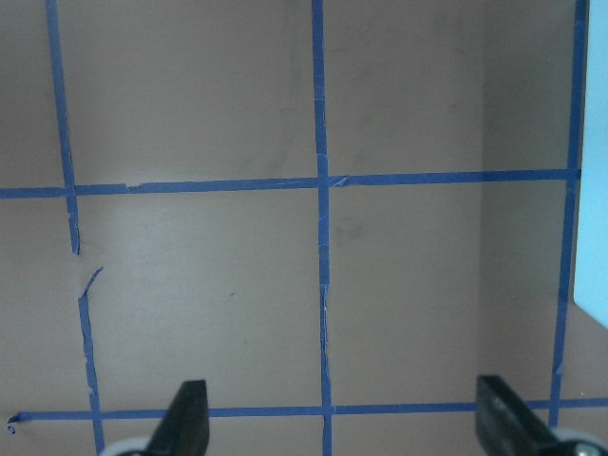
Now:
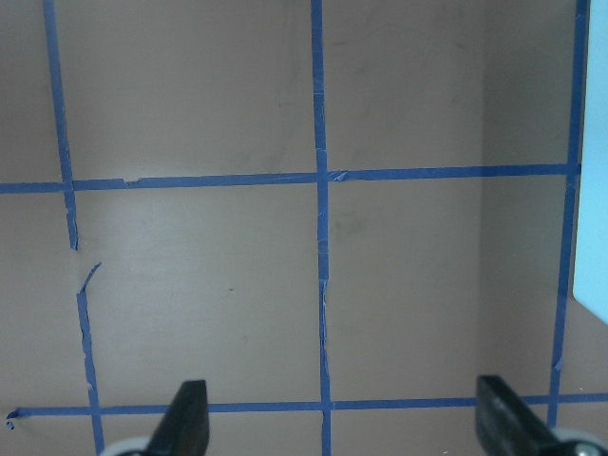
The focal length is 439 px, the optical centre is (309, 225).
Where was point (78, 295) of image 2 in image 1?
[80, 300]
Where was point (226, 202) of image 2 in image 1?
[227, 207]
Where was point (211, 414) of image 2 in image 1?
[212, 419]
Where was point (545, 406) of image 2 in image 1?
[546, 410]
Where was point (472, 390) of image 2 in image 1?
[472, 395]
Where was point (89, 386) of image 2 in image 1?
[90, 390]
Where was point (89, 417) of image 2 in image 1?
[90, 422]
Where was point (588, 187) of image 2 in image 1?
[588, 192]
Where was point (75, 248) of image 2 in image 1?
[77, 253]
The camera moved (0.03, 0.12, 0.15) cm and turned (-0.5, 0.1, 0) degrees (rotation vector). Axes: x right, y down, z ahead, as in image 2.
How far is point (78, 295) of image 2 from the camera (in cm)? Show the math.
Match in image 1: (80, 300)
Lens distortion: small
Corrected for the turn = (80, 300) rotated by (0.5, -0.1, 0) degrees = (79, 296)
Parallax in x = 79 − 78 = 1 px, too small to triangulate
Depth by eye ≈ 44.6 cm
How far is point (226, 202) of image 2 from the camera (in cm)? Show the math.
Match in image 1: (227, 207)
Lens distortion: small
Corrected for the turn = (227, 207) rotated by (0.5, -0.1, 0) degrees = (226, 203)
Parallax in y = 203 − 202 = 1 px, too small to triangulate
Depth by eye ≈ 42.7 cm
